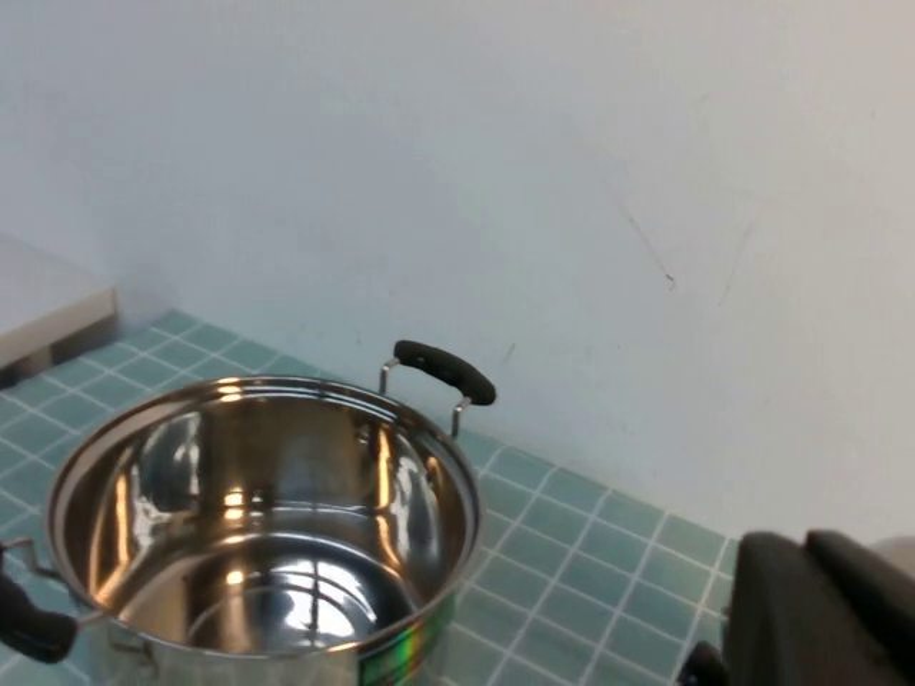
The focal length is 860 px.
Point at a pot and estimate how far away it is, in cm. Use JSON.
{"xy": [255, 529], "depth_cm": 59.7}
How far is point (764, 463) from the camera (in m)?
0.70
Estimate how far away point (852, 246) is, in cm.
59.6
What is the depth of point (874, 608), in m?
0.09
